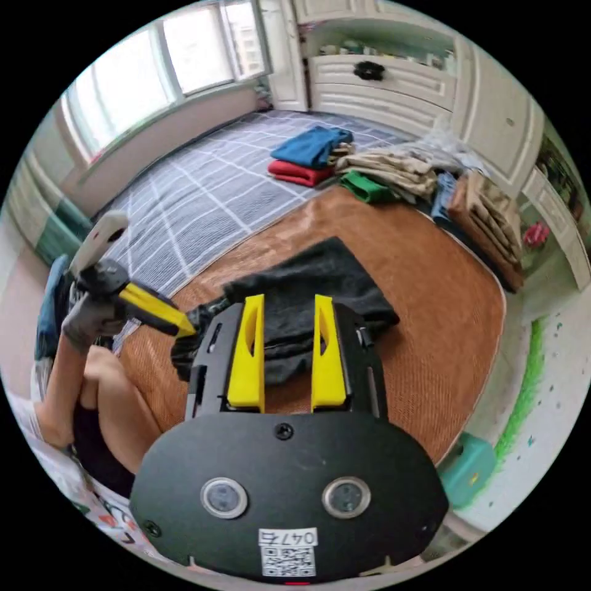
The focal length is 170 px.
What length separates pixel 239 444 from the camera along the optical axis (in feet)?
0.13

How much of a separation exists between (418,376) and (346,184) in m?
0.59

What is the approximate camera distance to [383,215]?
17.64 inches

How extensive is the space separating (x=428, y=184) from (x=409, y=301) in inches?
17.63

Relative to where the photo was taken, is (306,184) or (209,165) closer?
(306,184)

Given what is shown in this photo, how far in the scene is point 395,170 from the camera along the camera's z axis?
1.397 feet

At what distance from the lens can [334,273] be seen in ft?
1.15

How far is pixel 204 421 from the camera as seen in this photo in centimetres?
4.5

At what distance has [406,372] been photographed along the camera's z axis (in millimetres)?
282

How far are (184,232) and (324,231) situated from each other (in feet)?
1.50

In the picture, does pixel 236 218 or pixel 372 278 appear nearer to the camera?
pixel 372 278

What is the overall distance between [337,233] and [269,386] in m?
0.40

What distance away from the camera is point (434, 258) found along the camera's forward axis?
382 mm

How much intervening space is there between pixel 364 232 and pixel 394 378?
1.200 ft

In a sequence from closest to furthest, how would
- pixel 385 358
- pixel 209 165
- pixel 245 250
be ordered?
1. pixel 385 358
2. pixel 245 250
3. pixel 209 165

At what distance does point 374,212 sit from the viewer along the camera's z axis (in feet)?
1.49

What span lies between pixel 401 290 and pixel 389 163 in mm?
454

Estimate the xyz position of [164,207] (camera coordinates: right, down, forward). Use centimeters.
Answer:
(-60.7, -42.5, 58.0)

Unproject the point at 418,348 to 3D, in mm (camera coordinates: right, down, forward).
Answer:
(252, 98, 301)

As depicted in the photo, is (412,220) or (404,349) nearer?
(404,349)

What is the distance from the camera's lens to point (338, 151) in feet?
1.64

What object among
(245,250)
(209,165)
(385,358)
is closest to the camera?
(385,358)

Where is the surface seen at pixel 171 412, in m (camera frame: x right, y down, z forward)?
(-0.273, 0.243, 0.267)
